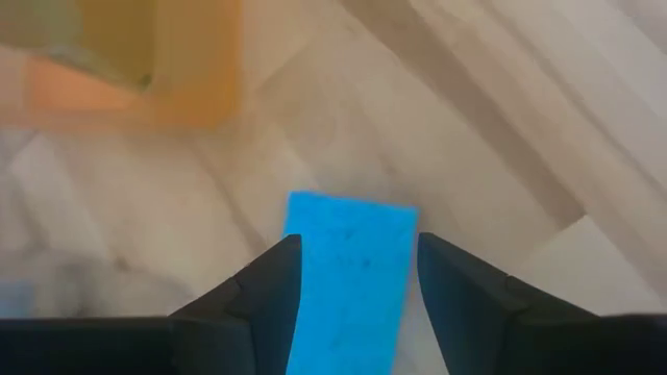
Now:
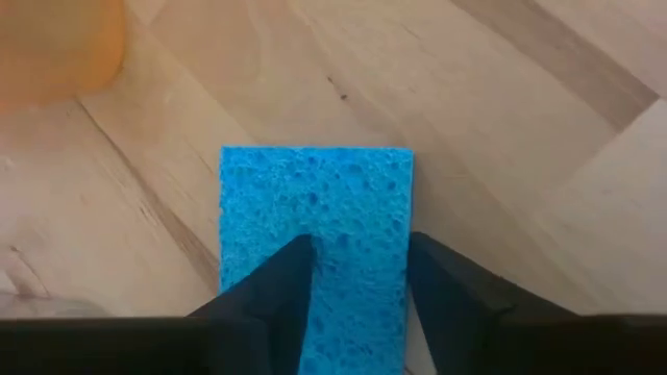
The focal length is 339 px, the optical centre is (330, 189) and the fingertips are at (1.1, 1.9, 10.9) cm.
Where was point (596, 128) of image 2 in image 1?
[545, 224]
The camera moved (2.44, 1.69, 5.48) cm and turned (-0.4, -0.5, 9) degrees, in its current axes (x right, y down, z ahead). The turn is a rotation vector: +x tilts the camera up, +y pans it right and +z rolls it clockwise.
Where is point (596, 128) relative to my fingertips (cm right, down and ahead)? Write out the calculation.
Same point in image 1: (545, 224)
Lens distortion: small
Without the rotation = (545, 224) rotated by (0.4, 0.5, -9) degrees = (552, 187)
Disparity in y = 187 - 128 = 59 px
Pixels from centre = 187 - 189 = -2 px
Depth = (focal length * move down - pixels from centre * move ahead) / disparity = (339 * 1.69 - (-2) * 5.48) / 59 = (572.91 - (-10.96)) / 59 = 583.87 / 59 = 9.9 cm
Right of the camera = (x - centre x) * depth / focal length = (596 - 330) * 9.9 / 339 = 7.8 cm
Down from the camera = (y - centre y) * depth / focal length = (128 - 189) * 9.9 / 339 = -1.8 cm
From the fingertips = (right, down, depth) - fingertips = (7.8, -1.8, 9.9) - (1.1, 1.9, 10.9) = (6.7, -3.7, -1.0) cm
Between the fingers? no
